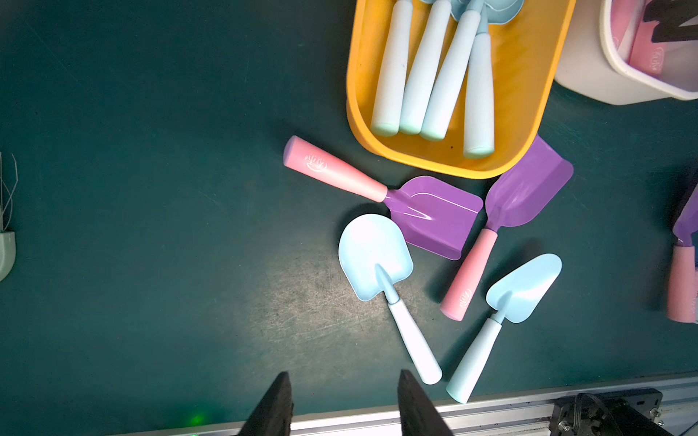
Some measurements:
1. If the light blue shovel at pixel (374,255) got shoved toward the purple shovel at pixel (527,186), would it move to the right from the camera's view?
yes
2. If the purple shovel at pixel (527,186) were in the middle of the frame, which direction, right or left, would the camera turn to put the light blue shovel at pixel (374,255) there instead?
left
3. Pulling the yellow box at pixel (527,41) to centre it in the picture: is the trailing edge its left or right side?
right
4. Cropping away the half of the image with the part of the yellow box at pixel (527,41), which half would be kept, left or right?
left
